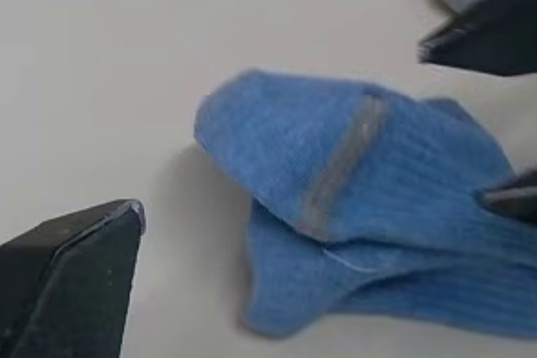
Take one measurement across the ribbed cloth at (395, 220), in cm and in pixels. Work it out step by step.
Actual size ≈ 6.0 cm
Edges: (395, 94), (395, 315)
Size in pixels = 315 − 94 = 221 px
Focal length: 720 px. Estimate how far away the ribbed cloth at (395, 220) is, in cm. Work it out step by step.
Distance = focal length × actual size ÷ size in pixels = 720 × 6.0 ÷ 221 = 19.5 cm
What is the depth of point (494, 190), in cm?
16.0
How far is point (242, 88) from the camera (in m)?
0.195
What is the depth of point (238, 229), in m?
0.205
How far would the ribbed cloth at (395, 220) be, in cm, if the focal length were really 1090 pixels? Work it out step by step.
Distance = focal length × actual size ÷ size in pixels = 1090 × 6.0 ÷ 221 = 29.6 cm
